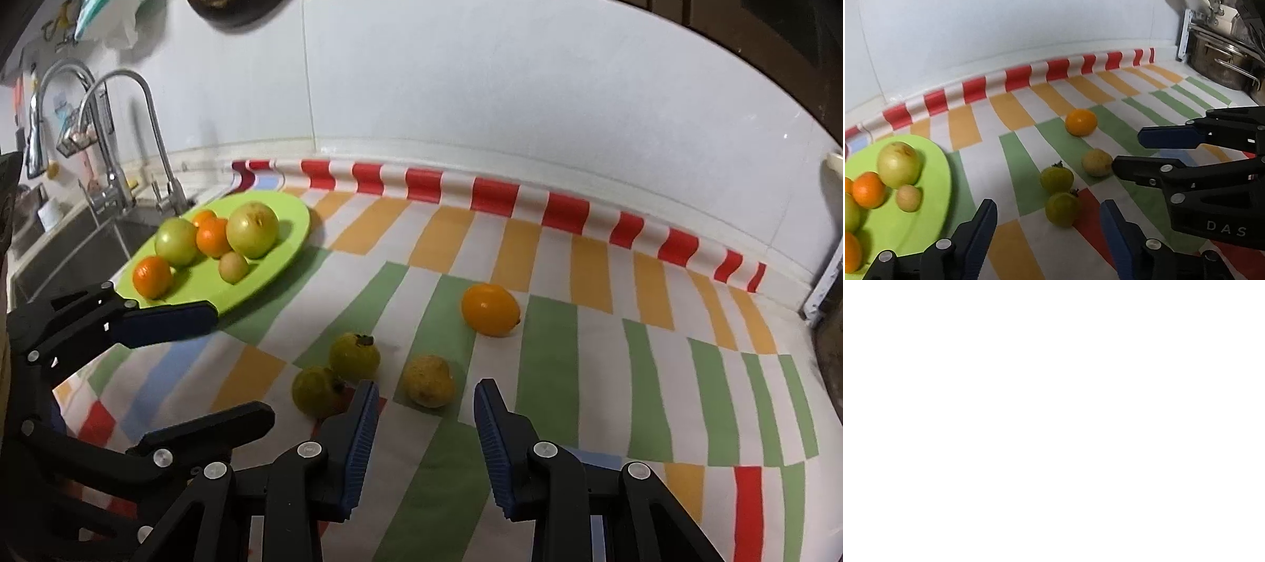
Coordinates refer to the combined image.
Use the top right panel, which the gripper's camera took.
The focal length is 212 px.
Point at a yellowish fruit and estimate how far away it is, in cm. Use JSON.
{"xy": [1097, 162], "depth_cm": 19.1}
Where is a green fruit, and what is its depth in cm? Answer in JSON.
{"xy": [1063, 208], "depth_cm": 15.6}
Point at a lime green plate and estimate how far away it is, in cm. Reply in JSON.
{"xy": [926, 225], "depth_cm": 14.8}
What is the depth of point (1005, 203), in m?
0.18
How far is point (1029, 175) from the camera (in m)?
0.21
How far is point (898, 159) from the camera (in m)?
0.17
